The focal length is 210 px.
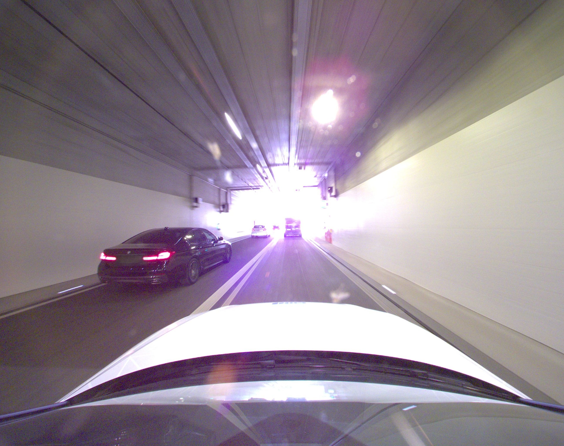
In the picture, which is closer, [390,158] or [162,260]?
[162,260]

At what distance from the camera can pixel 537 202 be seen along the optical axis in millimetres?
2527

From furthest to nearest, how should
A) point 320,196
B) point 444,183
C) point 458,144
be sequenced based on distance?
1. point 320,196
2. point 444,183
3. point 458,144

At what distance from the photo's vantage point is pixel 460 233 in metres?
3.68

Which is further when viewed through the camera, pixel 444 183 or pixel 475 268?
pixel 444 183

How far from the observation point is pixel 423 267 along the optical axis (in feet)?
15.6

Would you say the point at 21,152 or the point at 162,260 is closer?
the point at 162,260

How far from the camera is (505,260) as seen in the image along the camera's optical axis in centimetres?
293

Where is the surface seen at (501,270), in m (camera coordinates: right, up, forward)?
(3.05, -0.68, 2.98)

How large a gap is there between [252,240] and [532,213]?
17874 millimetres

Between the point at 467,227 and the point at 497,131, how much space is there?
1457 mm

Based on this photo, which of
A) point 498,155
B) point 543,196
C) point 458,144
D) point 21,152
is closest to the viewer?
point 543,196

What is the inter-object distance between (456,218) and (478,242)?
1.79 ft

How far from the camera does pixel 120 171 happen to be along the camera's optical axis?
765 centimetres

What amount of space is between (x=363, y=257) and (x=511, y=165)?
6.05m

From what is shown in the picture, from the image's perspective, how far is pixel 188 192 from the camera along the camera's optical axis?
500 inches

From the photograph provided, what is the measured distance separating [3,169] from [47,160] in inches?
37.7

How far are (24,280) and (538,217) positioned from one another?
30.9 feet

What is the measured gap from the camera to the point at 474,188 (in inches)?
133

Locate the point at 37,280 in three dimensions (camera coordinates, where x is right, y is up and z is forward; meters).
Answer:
(-6.00, -1.40, 5.10)

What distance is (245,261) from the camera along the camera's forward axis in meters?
8.62

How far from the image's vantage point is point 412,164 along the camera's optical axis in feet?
16.3

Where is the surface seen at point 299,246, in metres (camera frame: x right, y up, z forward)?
(0.88, -1.56, 13.55)
